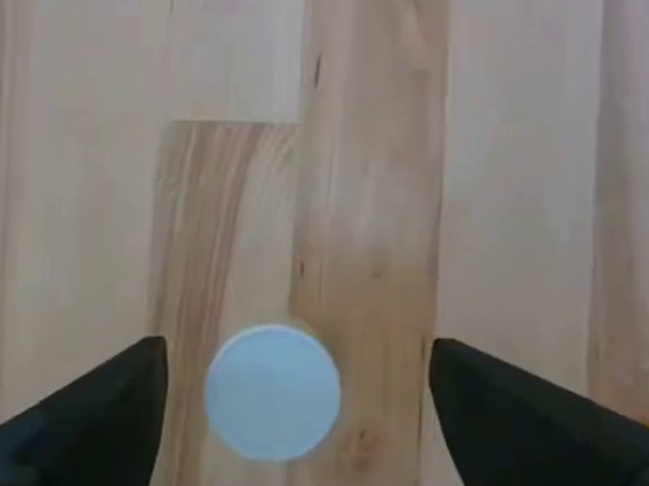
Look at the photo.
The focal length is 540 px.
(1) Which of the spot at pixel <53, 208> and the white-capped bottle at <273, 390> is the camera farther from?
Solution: The spot at pixel <53, 208> is the more distant one.
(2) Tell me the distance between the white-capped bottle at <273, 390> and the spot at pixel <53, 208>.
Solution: That's roughly 10.4 centimetres.
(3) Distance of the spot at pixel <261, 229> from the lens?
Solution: Close to 16.4 centimetres.
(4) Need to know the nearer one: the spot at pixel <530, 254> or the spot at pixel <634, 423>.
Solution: the spot at pixel <634, 423>
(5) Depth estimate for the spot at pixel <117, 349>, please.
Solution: Close to 16.0 centimetres.
